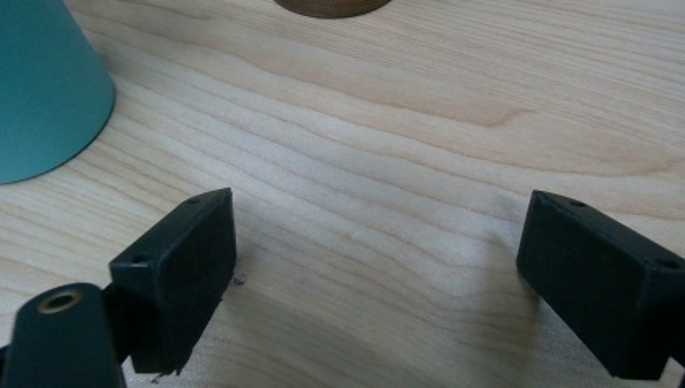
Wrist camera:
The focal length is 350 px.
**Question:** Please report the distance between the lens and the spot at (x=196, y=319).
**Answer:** Relative to the camera, the spot at (x=196, y=319) sits at a depth of 7.1 cm.

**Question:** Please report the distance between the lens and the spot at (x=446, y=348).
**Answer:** Relative to the camera, the spot at (x=446, y=348) sits at a depth of 9.3 cm.

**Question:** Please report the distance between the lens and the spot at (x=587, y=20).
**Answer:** Relative to the camera, the spot at (x=587, y=20) sits at a depth of 14.9 cm.

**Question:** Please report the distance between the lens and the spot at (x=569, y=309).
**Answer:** Relative to the camera, the spot at (x=569, y=309) sits at a depth of 7.4 cm.

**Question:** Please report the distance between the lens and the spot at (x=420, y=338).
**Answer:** Relative to the camera, the spot at (x=420, y=338) sits at a depth of 9.4 cm.

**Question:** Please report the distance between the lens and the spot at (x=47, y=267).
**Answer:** Relative to the camera, the spot at (x=47, y=267) sits at a depth of 10.4 cm.

